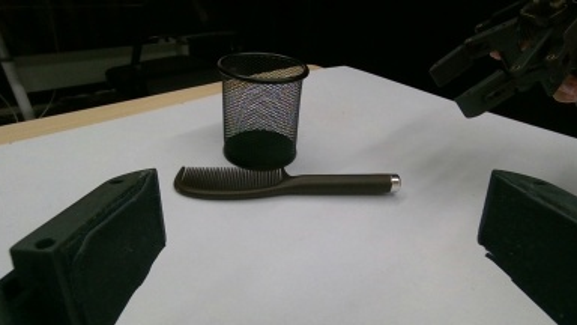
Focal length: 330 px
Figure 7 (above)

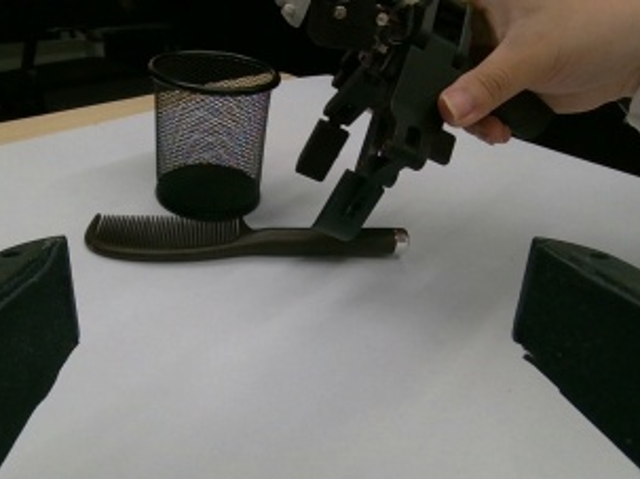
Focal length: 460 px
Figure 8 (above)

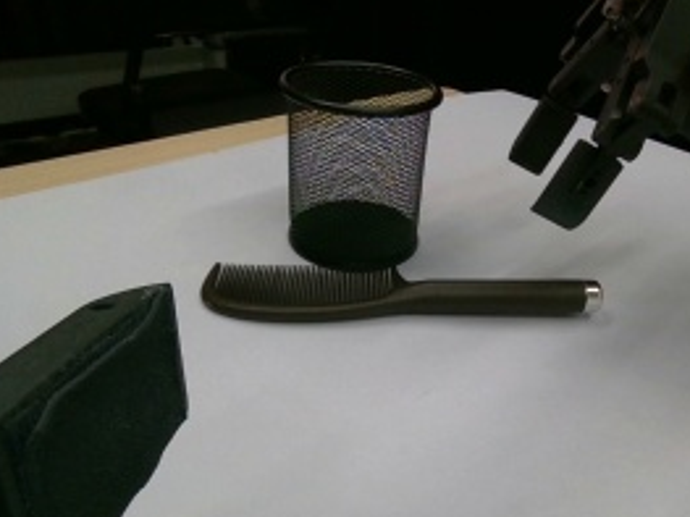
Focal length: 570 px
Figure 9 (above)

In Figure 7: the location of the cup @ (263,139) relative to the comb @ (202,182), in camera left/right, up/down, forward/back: 6 cm to the right, 4 cm up and 1 cm forward
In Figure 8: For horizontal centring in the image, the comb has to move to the right.
